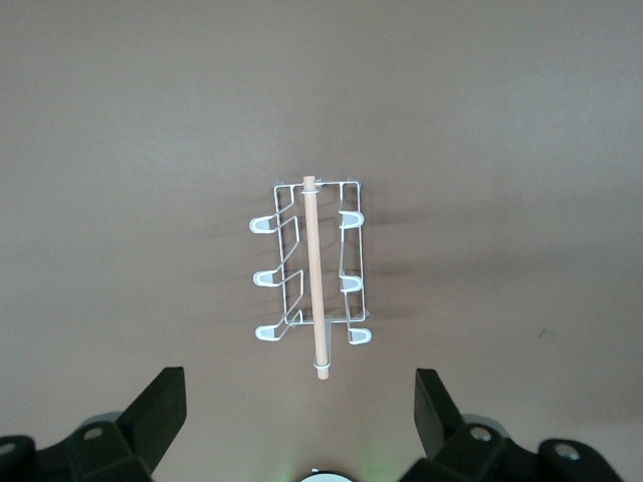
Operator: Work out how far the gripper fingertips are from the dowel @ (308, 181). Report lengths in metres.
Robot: 0.307
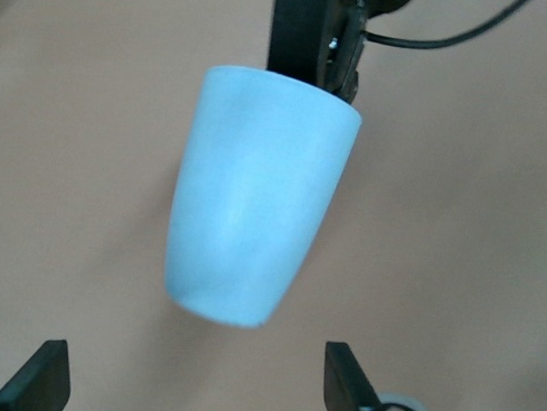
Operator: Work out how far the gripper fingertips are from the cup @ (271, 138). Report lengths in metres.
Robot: 0.137
